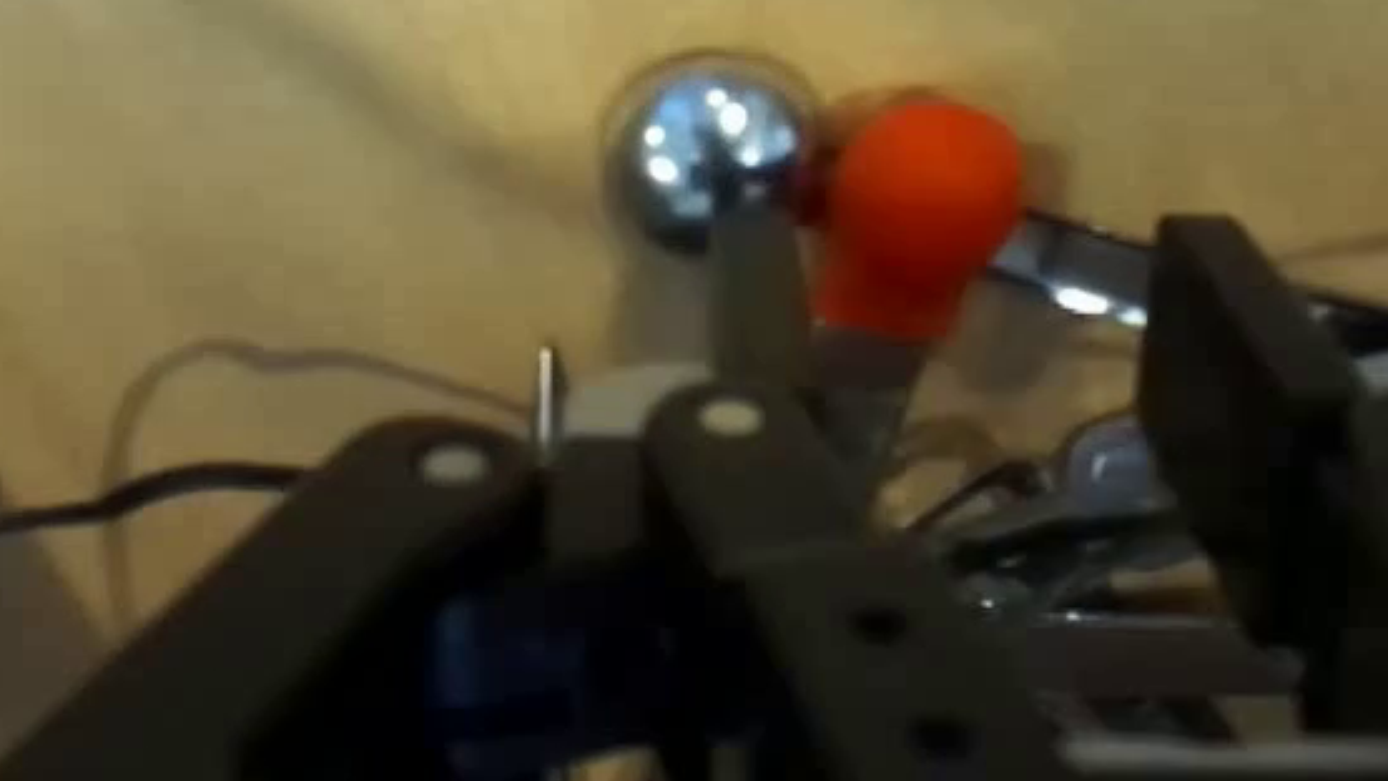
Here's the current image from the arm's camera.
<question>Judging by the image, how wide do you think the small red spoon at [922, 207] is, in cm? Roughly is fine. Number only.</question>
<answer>2</answer>
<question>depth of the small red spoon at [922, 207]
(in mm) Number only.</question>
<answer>177</answer>
